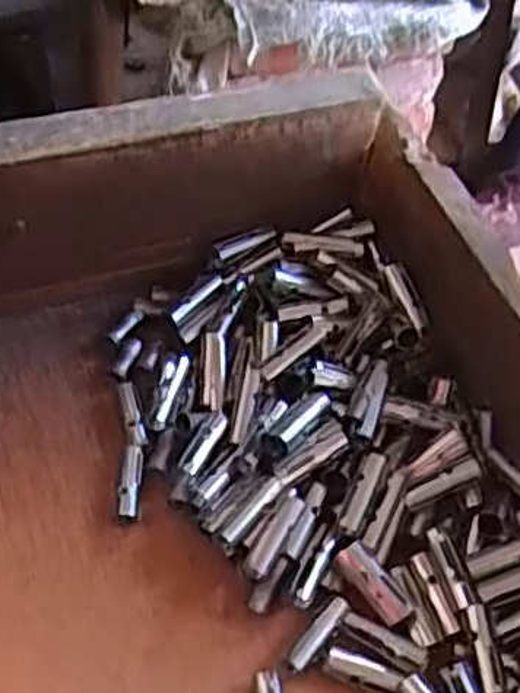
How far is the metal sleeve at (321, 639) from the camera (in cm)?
37.6
